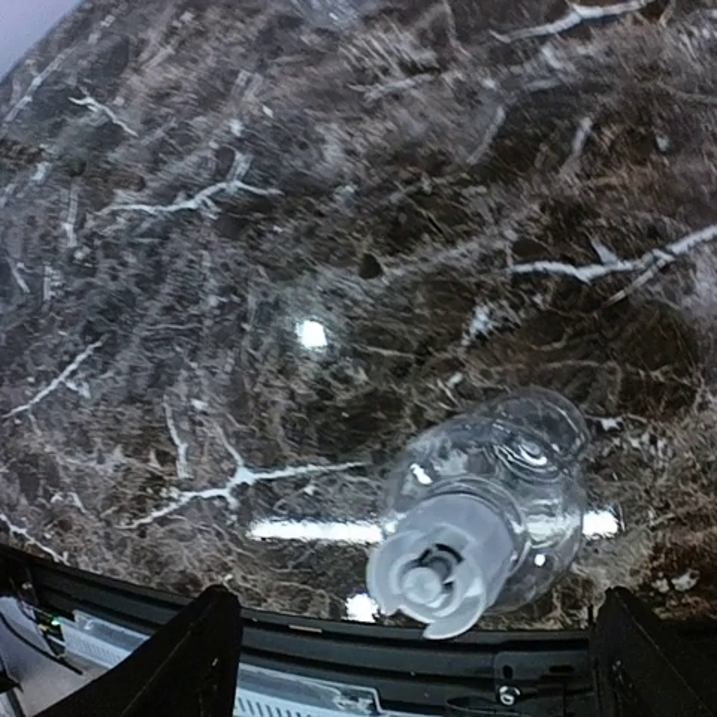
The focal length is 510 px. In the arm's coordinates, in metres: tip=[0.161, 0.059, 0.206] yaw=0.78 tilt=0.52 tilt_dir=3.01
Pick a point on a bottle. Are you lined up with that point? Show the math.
Bottle: pixel (481, 522)
Spot straight below the gripper: (445, 577)
Offset right in the image ≈ 0.005 m
Offset up in the image ≈ 0.009 m
Image right, in the arm's axes = (cos(yaw), sin(yaw)) = (cos(0.78), sin(0.78)) = (0.711, 0.703)
Image up, in the arm's axes = (-sin(yaw), cos(yaw)) = (-0.703, 0.711)
Move = offset right × image right + offset up × image up = 0.005 × (0.711, 0.703) + 0.009 × (-0.703, 0.711) = (-0.003, 0.010) m
Target = tip + move = (0.161, 0.059) + (-0.003, 0.010) = (0.158, 0.069) m
Length of the move = √((-0.003)² + 0.010²) = 0.010 m
Lined up (within 0.02 m)? 0.010 < 0.02, so yes
